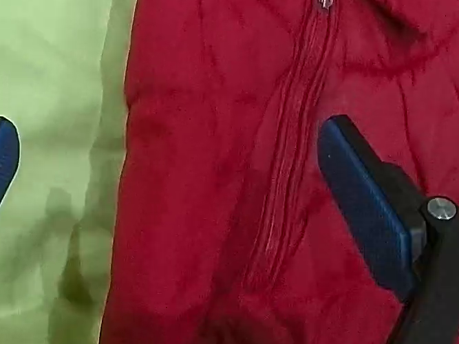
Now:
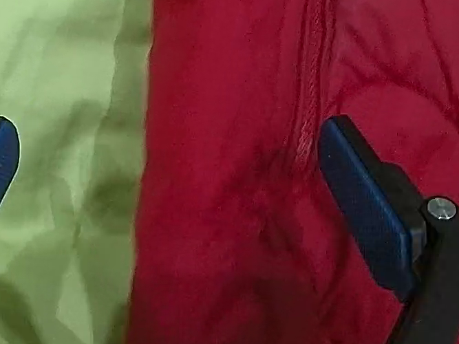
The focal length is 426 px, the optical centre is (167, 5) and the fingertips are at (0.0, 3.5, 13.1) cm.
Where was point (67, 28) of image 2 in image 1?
[43, 139]
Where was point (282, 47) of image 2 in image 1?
[252, 170]
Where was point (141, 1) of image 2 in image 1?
[117, 111]
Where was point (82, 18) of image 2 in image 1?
[59, 128]
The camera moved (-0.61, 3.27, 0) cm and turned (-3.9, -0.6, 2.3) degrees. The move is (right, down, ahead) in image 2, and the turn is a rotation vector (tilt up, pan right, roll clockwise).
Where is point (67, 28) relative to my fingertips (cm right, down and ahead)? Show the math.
In image 1: (43, 139)
Lens distortion: too large to triangulate
Depth ≈ 15.6 cm
Right of the camera = (x - centre x) × depth / focal length = (67 - 167) × 15.6 / 426 = -3.7 cm
Down from the camera = (y - centre y) × depth / focal length = (28 - 5) × 15.6 / 426 = 0.8 cm
Offset = (right, down, depth) - fingertips = (-3.7, 0.8, 15.6) - (0.0, 3.5, 13.1) = (-3.7, -2.7, 2.5) cm
Between the fingers? no
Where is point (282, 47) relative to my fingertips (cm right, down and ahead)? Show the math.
In image 1: (252, 170)
Lens distortion: too large to triangulate
Depth ≈ 14.2 cm
Right of the camera = (x - centre x) × depth / focal length = (282 - 167) × 14.2 / 426 = 3.8 cm
Down from the camera = (y - centre y) × depth / focal length = (47 - 5) × 14.2 / 426 = 1.4 cm
Offset = (right, down, depth) - fingertips = (3.8, 1.4, 14.2) - (0.0, 3.5, 13.1) = (3.8, -2.1, 1.1) cm
Between the fingers? no
